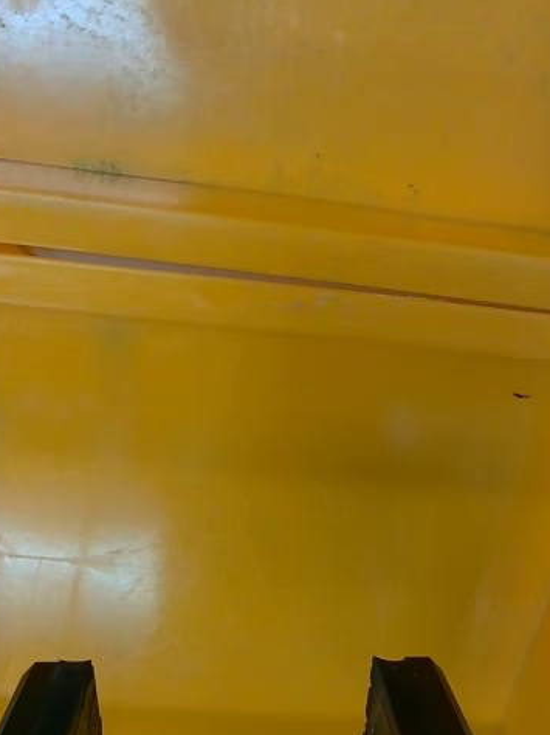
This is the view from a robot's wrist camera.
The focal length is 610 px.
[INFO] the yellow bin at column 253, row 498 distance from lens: 28 centimetres.
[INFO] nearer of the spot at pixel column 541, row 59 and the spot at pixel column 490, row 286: The spot at pixel column 490, row 286.
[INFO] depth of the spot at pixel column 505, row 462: 28 centimetres.
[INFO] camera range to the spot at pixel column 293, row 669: 31 centimetres.
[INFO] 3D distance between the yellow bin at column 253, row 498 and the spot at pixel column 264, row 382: 6 centimetres.
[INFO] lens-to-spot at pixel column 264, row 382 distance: 26 centimetres.
